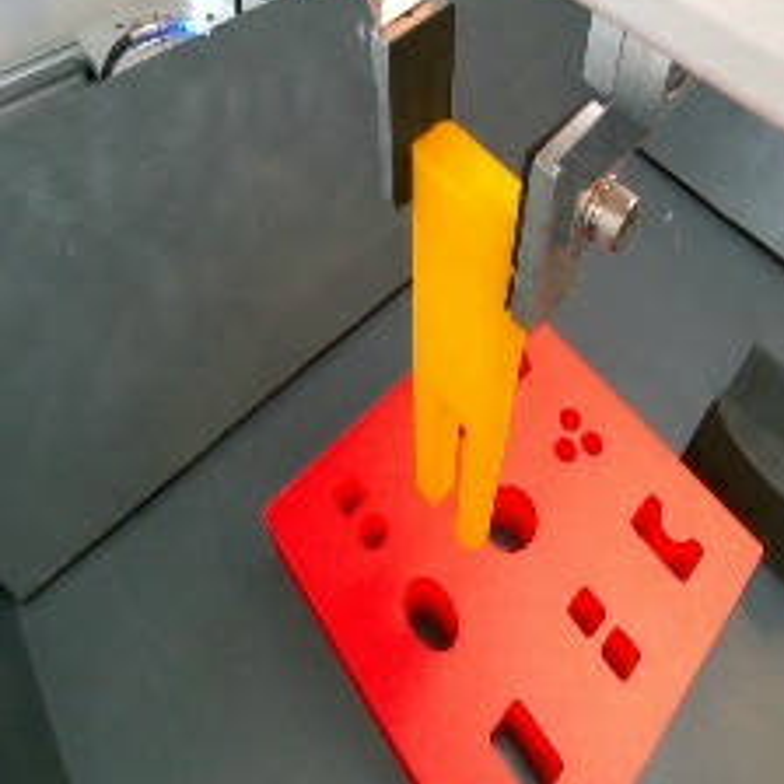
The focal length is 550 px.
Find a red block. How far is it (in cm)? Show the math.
Position in the image: (572, 642)
Endpoints: (374, 716), (660, 443)
Size in the image = sqrt((660 - 374)^2 + (716 - 443)^2) = 395 px
Physical size ≈ 23.2 cm
Distance from the camera = focal length * physical size / size in the image = 550 * 23.2 / 395 = 32.3 cm
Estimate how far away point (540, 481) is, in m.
0.369
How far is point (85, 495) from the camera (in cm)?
37.3
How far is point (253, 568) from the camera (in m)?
0.384
